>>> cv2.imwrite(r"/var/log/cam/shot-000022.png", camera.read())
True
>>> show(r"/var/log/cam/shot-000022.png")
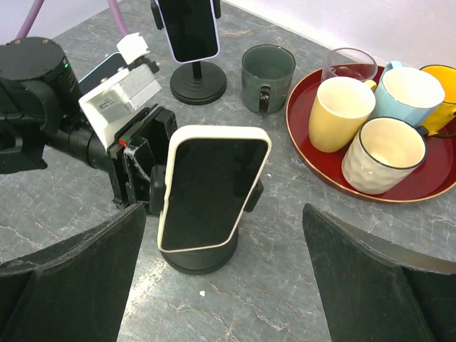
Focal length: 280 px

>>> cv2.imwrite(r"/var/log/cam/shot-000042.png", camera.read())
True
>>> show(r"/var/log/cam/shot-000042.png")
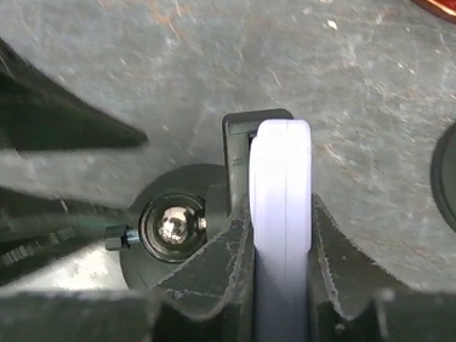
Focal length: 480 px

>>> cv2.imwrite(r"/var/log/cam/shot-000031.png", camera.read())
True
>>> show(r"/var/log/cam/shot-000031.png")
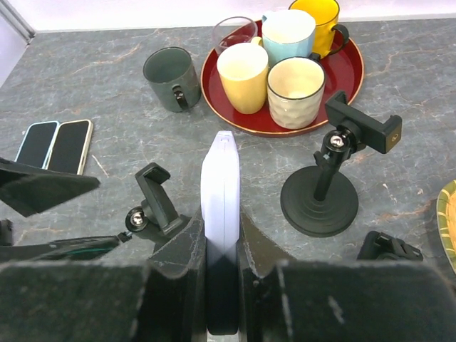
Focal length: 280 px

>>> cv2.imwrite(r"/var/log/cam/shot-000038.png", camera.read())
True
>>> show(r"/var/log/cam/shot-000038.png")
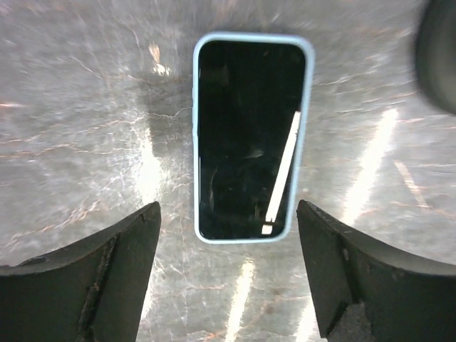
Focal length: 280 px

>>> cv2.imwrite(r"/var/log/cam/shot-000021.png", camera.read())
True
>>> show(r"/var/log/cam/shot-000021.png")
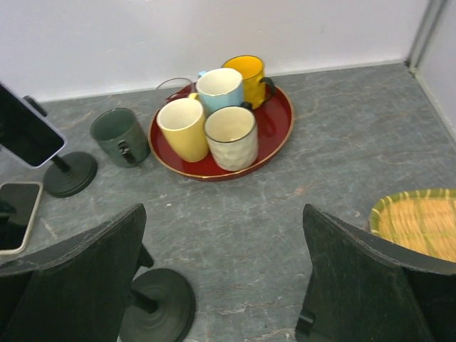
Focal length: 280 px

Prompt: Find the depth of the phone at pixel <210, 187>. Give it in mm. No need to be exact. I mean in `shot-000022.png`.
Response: Along the camera's viewing axis, the phone at pixel <210, 187> is 231 mm out.

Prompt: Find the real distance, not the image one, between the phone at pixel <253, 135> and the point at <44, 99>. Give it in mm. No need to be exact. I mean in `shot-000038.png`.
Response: Measured in 3D, the distance from the phone at pixel <253, 135> to the point at <44, 99> is 137 mm.

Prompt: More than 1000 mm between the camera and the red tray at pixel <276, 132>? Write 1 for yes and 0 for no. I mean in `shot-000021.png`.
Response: 0

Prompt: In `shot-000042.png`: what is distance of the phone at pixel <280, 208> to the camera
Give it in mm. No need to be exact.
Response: The phone at pixel <280, 208> has a depth from the camera of 106 mm.

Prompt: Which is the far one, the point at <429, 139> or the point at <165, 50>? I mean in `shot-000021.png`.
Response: Of the point at <429, 139> and the point at <165, 50>, the camera is farther from the point at <165, 50>.

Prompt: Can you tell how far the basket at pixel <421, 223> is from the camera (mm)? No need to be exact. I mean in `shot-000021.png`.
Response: Along the camera's viewing axis, the basket at pixel <421, 223> is 392 mm out.

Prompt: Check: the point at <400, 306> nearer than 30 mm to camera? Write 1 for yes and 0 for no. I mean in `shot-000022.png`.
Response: 0

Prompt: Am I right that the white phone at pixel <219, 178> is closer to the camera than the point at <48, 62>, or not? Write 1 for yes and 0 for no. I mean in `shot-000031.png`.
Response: 1

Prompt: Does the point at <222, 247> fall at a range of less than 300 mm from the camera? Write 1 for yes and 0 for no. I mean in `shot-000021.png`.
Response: 0

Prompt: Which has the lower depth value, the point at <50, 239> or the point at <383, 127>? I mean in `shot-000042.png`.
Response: Between the point at <50, 239> and the point at <383, 127>, the one closer to the camera is the point at <50, 239>.

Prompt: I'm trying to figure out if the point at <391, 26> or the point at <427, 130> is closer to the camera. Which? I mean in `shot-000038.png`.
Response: From the camera's viewpoint, the closer of the point at <391, 26> and the point at <427, 130> is the point at <391, 26>.

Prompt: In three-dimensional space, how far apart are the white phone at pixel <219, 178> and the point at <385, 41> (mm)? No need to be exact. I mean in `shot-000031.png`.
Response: The direct distance between the white phone at pixel <219, 178> and the point at <385, 41> works out to 606 mm.

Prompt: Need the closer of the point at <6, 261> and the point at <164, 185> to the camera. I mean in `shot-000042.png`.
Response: The point at <6, 261> and the point at <164, 185> differ in depth, and the closer of them is the point at <6, 261>.

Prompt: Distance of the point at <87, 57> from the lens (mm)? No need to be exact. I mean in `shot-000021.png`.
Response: The camera sees the point at <87, 57> at a depth of 700 mm.

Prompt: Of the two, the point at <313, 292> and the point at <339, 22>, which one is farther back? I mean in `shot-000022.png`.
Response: Depth comparison of the point at <313, 292> and the point at <339, 22>: the farther is the point at <339, 22>.

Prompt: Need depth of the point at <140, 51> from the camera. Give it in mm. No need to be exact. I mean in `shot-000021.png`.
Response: The camera is separated from the point at <140, 51> by 681 mm.

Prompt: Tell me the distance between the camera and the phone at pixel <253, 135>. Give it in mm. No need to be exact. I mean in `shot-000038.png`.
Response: The phone at pixel <253, 135> sits 190 mm from the camera.

